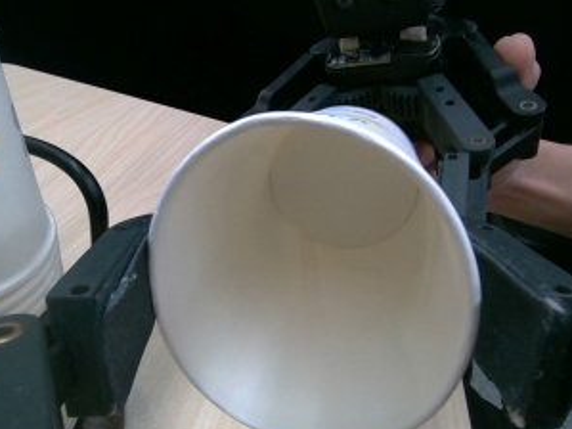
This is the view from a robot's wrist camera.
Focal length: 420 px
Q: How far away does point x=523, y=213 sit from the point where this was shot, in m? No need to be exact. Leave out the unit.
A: 0.32
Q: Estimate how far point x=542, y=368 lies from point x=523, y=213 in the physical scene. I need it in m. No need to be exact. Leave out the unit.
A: 0.29
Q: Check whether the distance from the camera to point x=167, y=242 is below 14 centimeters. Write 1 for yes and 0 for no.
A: 1
